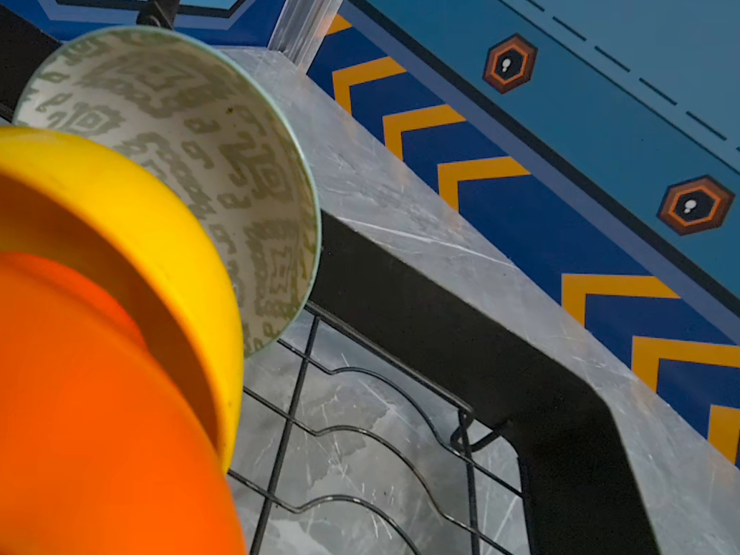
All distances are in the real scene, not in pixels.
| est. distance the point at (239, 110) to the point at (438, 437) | 19.3 cm |
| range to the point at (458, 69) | 56.4 cm |
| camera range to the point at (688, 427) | 48.7 cm |
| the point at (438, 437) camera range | 27.7 cm |
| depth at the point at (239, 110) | 16.4 cm |
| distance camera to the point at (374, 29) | 58.7 cm |
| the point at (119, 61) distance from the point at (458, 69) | 45.9 cm |
